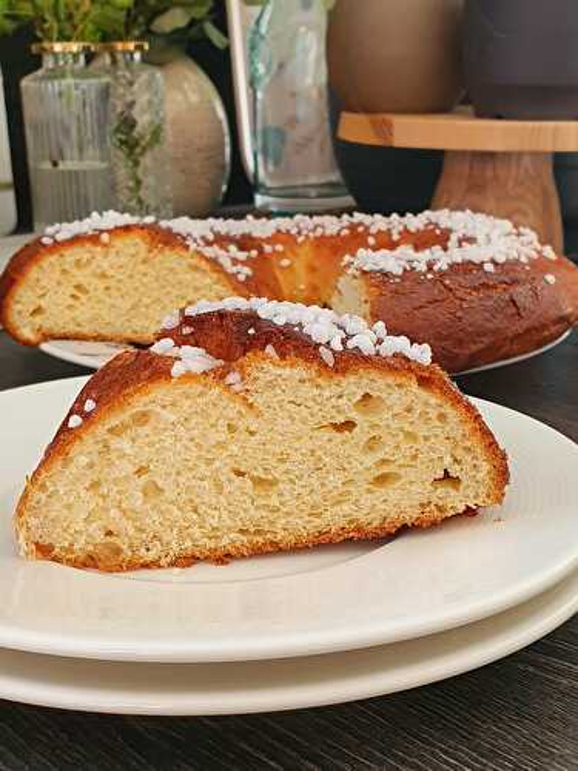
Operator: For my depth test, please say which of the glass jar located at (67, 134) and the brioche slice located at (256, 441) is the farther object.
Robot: glass jar
